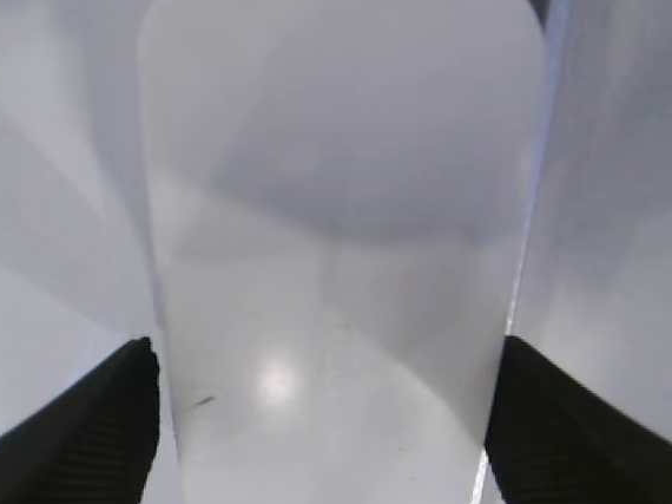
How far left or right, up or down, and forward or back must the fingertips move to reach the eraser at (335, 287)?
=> 0.003 m right / 0.025 m up / 0.008 m back
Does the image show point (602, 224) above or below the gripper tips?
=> above
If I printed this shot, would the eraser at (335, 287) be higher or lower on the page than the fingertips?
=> higher
